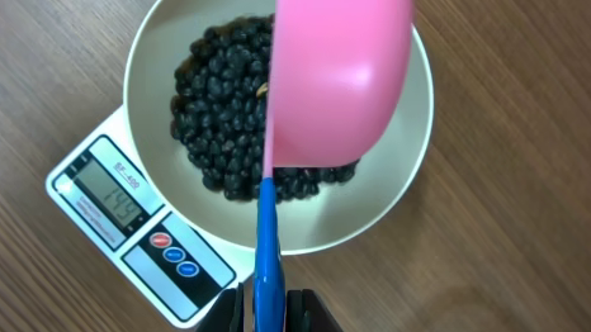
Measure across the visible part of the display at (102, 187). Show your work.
Real size ≈ 5.1 cm
Edge pixels: (84, 168), (132, 219)
Size in the image = √((132 − 84)² + (219 − 168)²) = 70 px
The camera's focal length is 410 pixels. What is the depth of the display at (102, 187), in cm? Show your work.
Distance from the camera = focal length × real size / size in the image = 410 × 5.1 / 70 = 29.9 cm
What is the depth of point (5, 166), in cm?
30.8
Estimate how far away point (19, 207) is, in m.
0.309
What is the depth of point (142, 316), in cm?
31.5
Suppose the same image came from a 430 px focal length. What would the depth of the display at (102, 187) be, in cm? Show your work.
Distance from the camera = focal length × real size / size in the image = 430 × 5.1 / 70 = 31.3 cm
